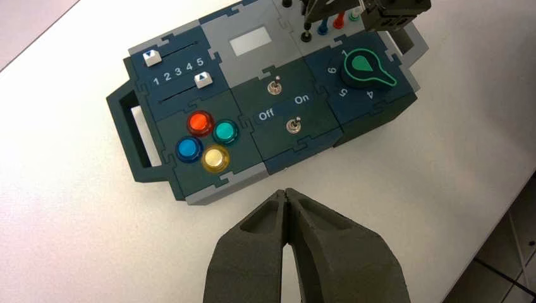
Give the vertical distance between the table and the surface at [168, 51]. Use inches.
The surface at [168, 51] is 3.4 inches above the table.
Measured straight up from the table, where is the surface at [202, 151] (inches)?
Measured up from the table, the surface at [202, 151] is at 3.5 inches.
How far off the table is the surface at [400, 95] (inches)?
Measured up from the table, the surface at [400, 95] is at 3.5 inches.
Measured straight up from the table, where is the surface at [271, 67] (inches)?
Measured up from the table, the surface at [271, 67] is at 3.4 inches.
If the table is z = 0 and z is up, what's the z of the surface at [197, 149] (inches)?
Measured up from the table, the surface at [197, 149] is at 3.6 inches.
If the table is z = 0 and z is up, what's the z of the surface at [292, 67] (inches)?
The surface at [292, 67] is 3.4 inches above the table.
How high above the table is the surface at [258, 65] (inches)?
The surface at [258, 65] is 3.4 inches above the table.
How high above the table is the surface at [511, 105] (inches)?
The surface at [511, 105] is 0.0 inches above the table.
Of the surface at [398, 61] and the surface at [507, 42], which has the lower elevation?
Of the surface at [398, 61] and the surface at [507, 42], the surface at [507, 42] is lower.
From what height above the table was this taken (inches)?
The camera is 15.9 inches above the table.
